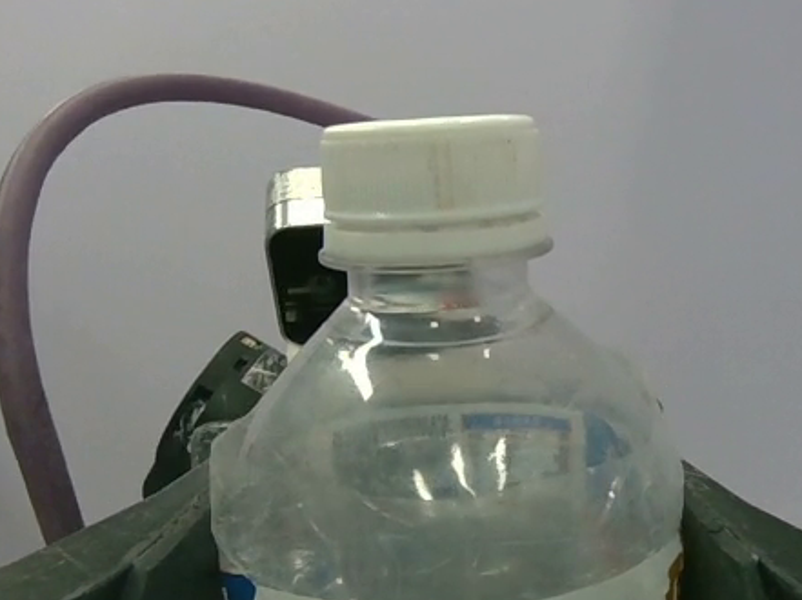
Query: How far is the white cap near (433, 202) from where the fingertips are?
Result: About 6.4 cm.
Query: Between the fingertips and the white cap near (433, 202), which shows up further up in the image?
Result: The white cap near (433, 202).
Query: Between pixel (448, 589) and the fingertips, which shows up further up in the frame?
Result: The fingertips.
